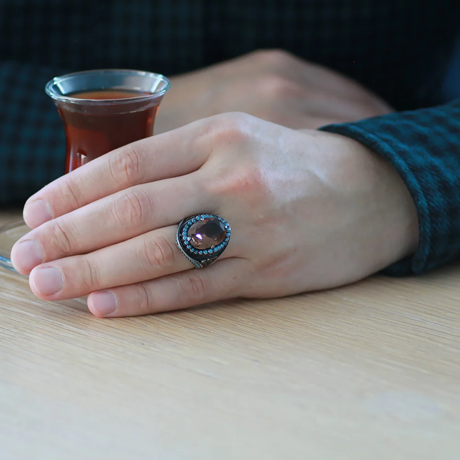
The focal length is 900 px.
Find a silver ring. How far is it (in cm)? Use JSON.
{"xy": [203, 238], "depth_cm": 36.1}
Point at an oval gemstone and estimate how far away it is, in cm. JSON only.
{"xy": [207, 233], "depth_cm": 36.0}
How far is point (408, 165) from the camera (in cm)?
39.2
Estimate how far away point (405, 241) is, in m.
0.404
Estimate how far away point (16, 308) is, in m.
0.372
